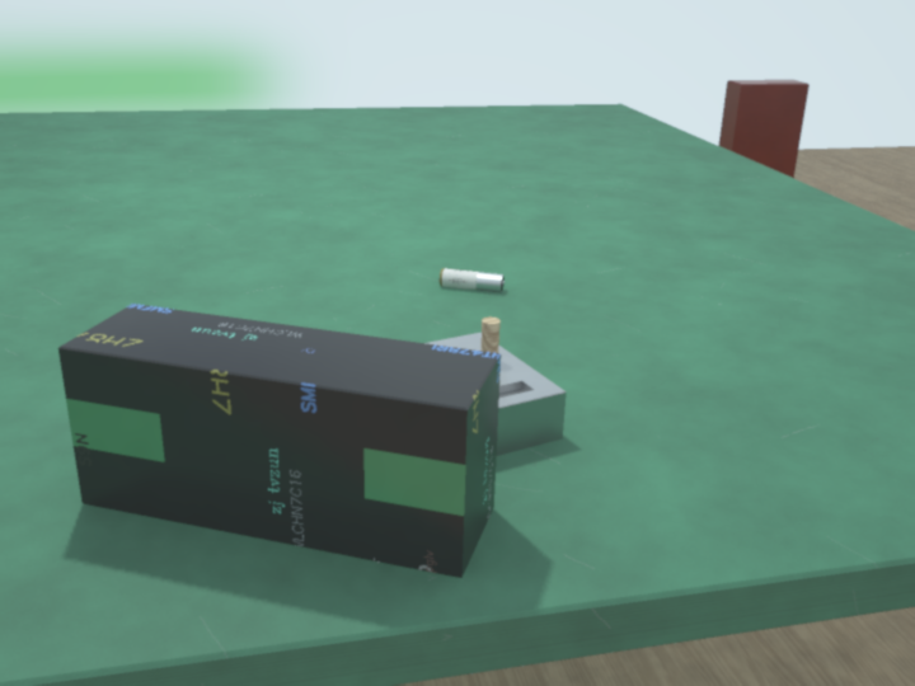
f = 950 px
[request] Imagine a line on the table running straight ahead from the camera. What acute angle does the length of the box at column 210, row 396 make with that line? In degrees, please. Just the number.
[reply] 75
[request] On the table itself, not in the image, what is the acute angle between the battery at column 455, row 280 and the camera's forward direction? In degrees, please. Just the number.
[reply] 77
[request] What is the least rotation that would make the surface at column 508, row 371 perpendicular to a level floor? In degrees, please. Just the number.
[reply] 90
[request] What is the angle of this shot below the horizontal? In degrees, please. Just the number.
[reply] 23
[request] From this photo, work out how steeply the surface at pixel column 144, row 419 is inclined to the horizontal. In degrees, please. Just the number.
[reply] 90
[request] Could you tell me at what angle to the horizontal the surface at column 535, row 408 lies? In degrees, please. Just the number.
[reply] 90
